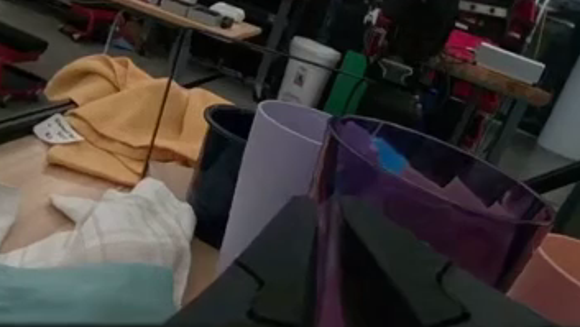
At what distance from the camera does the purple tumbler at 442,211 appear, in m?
The purple tumbler at 442,211 sits about 0.179 metres away.
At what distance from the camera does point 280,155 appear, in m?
Point 280,155 sits about 0.305 metres away.
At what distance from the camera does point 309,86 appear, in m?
Point 309,86 sits about 4.871 metres away.
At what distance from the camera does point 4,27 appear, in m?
Point 4,27 sits about 2.941 metres away.
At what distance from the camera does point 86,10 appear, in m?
Point 86,10 sits about 4.577 metres away.
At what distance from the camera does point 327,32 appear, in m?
Point 327,32 sits about 4.961 metres away.
